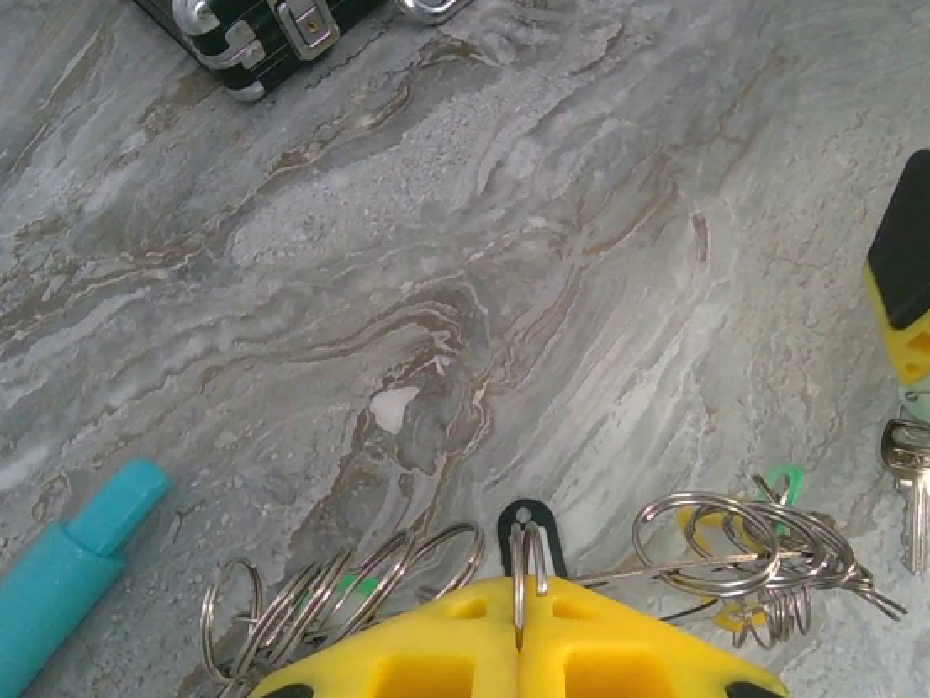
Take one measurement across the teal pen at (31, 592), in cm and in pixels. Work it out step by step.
Physical span: about 3.2 cm
Opposite edges: (7, 573), (74, 628)
Apparent span = sqrt((74 - 7)^2 + (628 - 573)^2) = 87 px
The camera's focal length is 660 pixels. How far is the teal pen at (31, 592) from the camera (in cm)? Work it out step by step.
Distance from the camera = focal length * physical span / apparent span = 660 * 3.2 / 87 = 24.3 cm
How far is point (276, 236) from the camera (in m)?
0.322
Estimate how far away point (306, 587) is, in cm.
25.0
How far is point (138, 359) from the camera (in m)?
0.309
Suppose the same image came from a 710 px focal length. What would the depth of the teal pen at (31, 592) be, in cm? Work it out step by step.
Distance from the camera = focal length * physical span / apparent span = 710 * 3.2 / 87 = 26.1 cm
